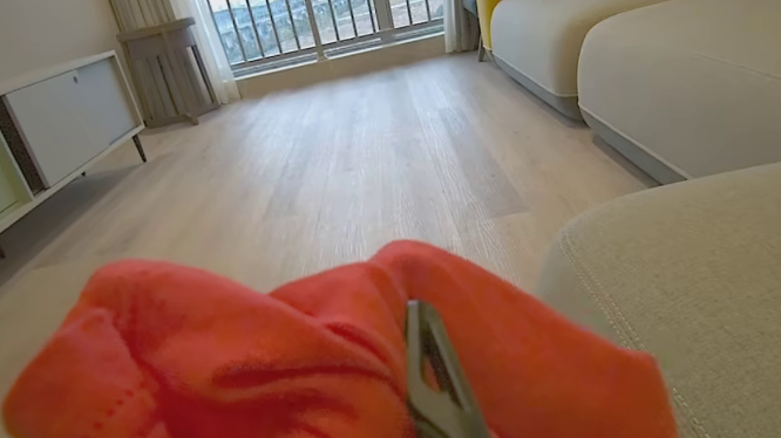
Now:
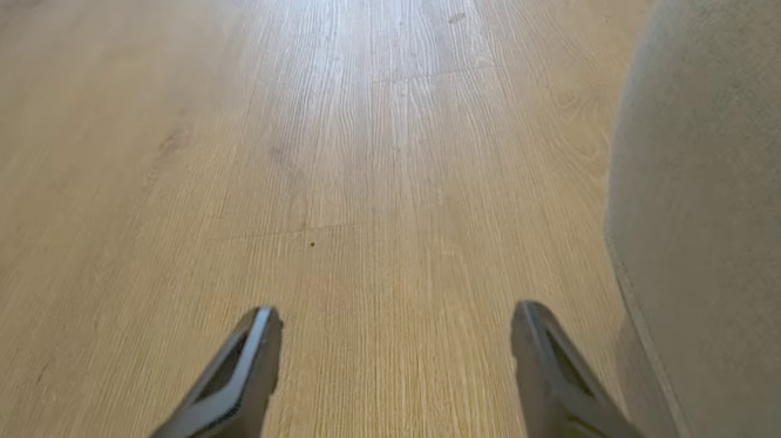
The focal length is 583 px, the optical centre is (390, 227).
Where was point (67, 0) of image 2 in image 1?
[147, 246]
